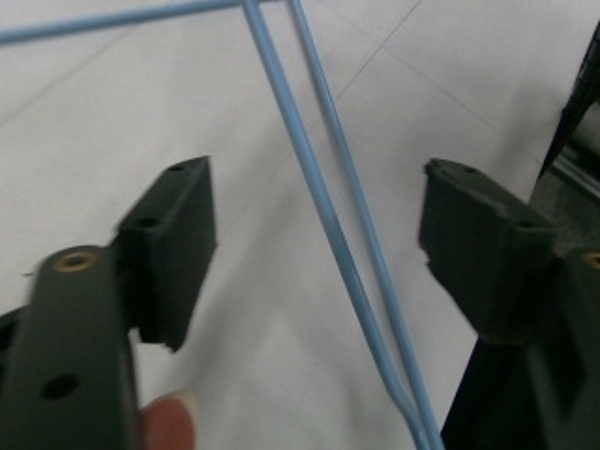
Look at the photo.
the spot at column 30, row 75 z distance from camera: 159 millimeters
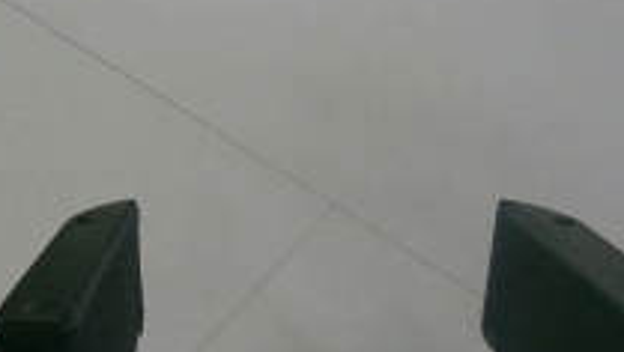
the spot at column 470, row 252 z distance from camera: 165 millimeters
